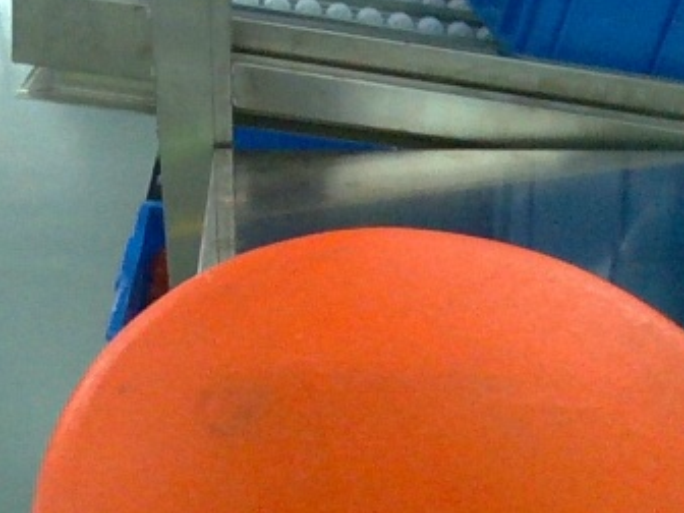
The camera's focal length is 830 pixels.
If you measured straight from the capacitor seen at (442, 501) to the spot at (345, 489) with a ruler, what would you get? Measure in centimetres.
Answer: 0.8 centimeters
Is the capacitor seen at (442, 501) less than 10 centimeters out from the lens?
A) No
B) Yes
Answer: B
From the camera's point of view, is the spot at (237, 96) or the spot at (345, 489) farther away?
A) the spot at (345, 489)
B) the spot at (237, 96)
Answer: B
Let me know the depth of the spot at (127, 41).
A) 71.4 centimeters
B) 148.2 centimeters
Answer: A
